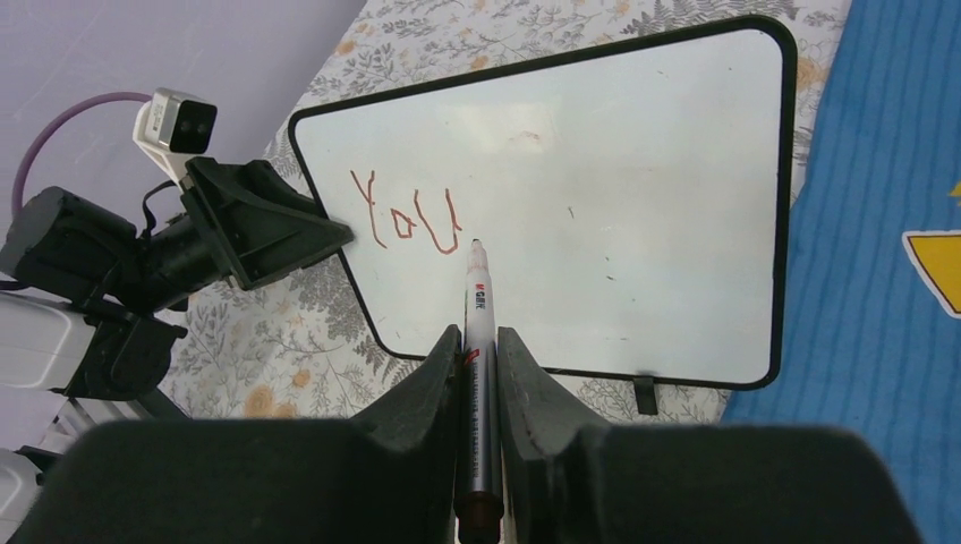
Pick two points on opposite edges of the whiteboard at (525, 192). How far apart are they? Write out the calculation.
Actual size ≈ 29.5 cm
Edge pixels: (316, 183), (786, 205)
Size in pixels = √((786 − 316)² + (205 − 183)²) = 471 px
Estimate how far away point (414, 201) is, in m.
0.333
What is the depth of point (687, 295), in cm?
28.1
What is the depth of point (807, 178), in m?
0.352
